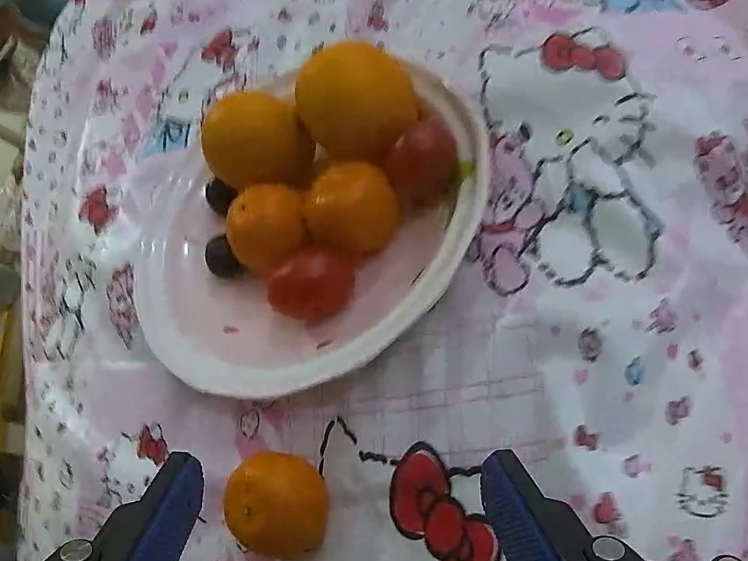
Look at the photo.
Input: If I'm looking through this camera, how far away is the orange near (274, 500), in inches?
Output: Approx. 7 inches.
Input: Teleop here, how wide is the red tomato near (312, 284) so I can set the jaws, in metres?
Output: Approx. 0.04 metres.
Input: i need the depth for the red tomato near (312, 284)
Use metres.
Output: Approx. 0.19 metres.
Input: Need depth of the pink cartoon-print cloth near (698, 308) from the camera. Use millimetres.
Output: Approx. 127 millimetres.
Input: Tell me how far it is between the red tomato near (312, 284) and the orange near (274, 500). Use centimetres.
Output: Approx. 9 centimetres.
